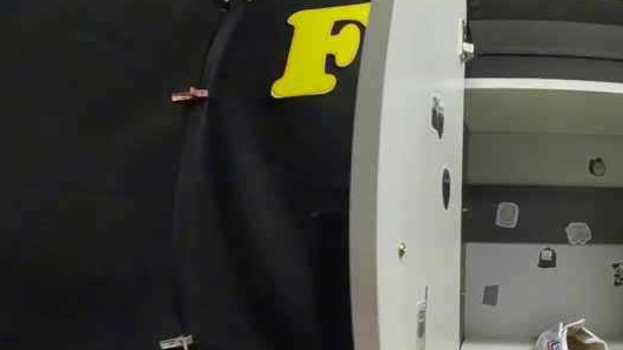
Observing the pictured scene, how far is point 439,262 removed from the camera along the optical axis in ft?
0.92

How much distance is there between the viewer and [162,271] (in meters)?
0.90

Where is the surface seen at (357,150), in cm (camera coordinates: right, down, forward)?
(2.2, -1.3, 17.8)

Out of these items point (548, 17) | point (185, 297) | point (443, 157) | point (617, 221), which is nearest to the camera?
point (443, 157)

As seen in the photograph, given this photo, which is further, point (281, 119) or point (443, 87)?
point (281, 119)

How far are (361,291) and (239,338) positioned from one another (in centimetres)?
89.2

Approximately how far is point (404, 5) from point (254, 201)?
808mm

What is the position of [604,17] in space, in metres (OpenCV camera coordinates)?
(0.374, -0.283, 0.373)

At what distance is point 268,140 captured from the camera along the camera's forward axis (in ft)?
3.25

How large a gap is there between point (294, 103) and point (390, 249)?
852 millimetres

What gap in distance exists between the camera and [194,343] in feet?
3.00

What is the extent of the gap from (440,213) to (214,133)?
84.9 centimetres

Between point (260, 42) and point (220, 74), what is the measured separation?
152mm

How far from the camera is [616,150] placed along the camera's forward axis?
49.9cm

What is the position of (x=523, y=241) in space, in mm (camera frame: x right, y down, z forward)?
(362, 129, 561)

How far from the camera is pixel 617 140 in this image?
0.50m

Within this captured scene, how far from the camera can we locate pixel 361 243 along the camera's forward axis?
170 mm

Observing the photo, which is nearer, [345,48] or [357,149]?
[357,149]

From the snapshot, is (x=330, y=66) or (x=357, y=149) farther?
(x=330, y=66)

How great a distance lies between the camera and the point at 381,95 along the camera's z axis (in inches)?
6.99

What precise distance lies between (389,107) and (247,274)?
0.85m

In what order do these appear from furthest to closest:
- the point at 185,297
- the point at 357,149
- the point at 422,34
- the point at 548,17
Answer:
the point at 185,297, the point at 548,17, the point at 422,34, the point at 357,149

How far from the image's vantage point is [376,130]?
6.91 inches
